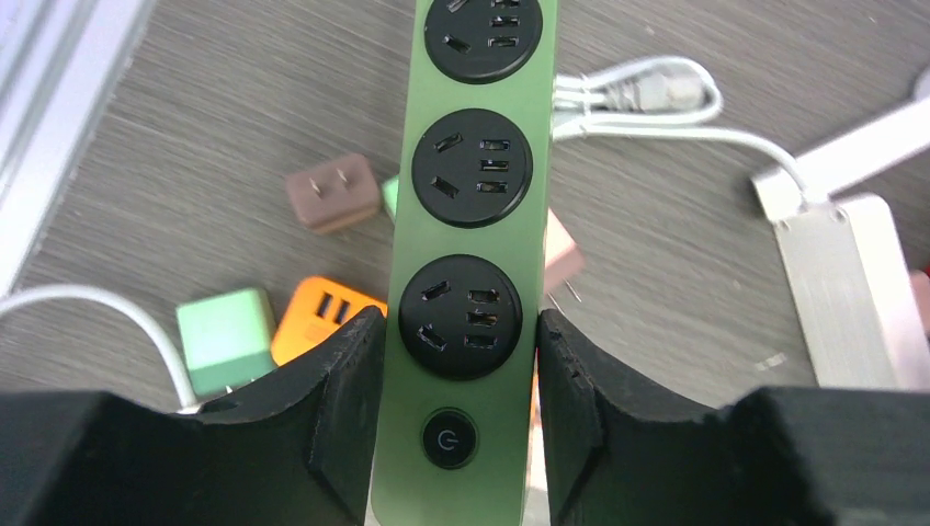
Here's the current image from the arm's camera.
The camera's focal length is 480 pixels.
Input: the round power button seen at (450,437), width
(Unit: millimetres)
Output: Approximately 15 mm.
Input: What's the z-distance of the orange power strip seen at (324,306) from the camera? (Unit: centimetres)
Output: It's about 23.5 cm away.
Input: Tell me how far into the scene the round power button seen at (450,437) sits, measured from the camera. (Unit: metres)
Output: Roughly 0.135 m from the viewpoint.
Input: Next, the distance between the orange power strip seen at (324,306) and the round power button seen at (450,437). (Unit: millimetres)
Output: Somewhere around 123 mm.
